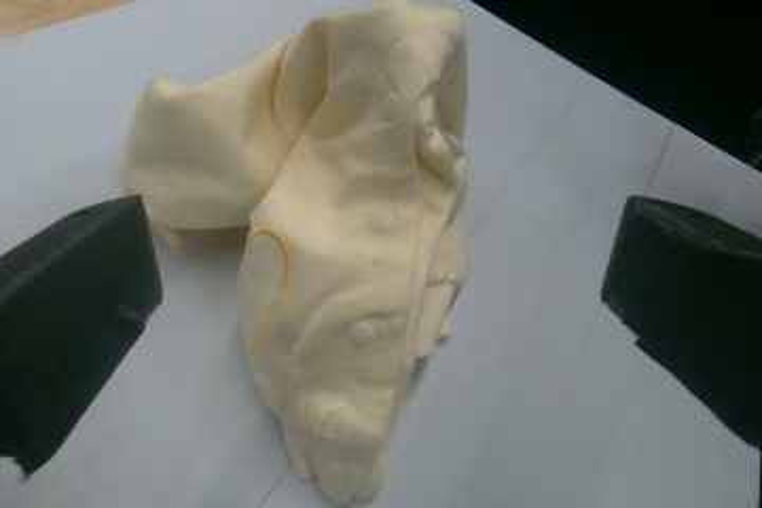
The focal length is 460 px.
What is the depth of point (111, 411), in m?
0.186
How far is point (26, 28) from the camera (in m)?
0.323
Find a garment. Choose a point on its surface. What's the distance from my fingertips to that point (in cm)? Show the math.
Where the fingertips would meet: at (367, 234), depth ~ 10.8 cm
Garment: at (305, 149), depth ~ 20.8 cm
Ahead = object depth - fingertip depth = 20.8 - 10.8 = 10.0 cm
Right of the fingertips ~ -2.3 cm
Down from the fingertips ~ -4.3 cm
Distance = sqrt(ahead**2 + right**2 + down**2) = sqrt(10.0**2 + (-2.3)**2 + (-4.3)**2) = 11.1 cm
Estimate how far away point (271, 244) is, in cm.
17.1
